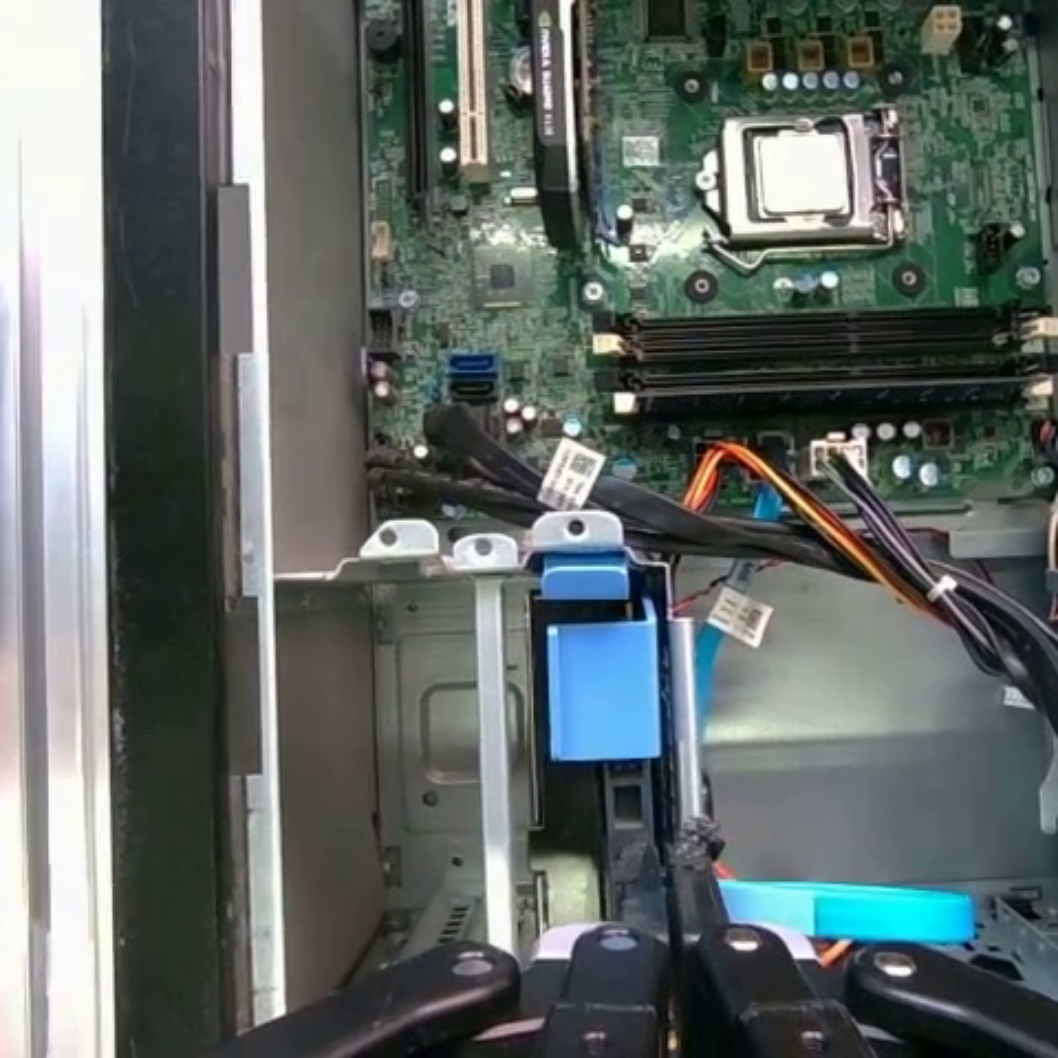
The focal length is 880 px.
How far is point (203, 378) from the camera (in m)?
0.151
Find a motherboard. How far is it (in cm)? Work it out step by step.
Location: (673, 225)
Edges: (369, 252), (1043, 252)
Apparent span = 1043 - 369 = 674 px
Actual span ≈ 24.4 cm
Depth = focal length × actual span / apparent span = 880 × 24.4 / 674 = 31.9 cm
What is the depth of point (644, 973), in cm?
10.6
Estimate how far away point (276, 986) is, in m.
0.153
